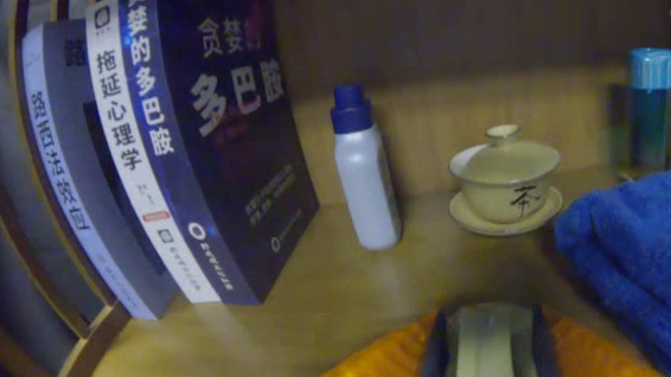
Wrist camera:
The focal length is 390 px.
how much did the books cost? can't tell from the photo
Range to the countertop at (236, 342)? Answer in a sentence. Looking through the camera, the countertop at (236, 342) is about 0.24 m away.
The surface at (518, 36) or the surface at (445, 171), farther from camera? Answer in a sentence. Between the surface at (518, 36) and the surface at (445, 171), the more distant from the lens is the surface at (445, 171).
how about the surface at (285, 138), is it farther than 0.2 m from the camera yes
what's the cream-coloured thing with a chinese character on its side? it's a lidded tea bowl sitting on a saucer.
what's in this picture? a wooden surface with some upright books with chinese titles, a white bottle with a dark blue cap, a lidded tea bowl on a saucer, a blue cloth and a blue-capped container, with an orange gripper at the bottom.
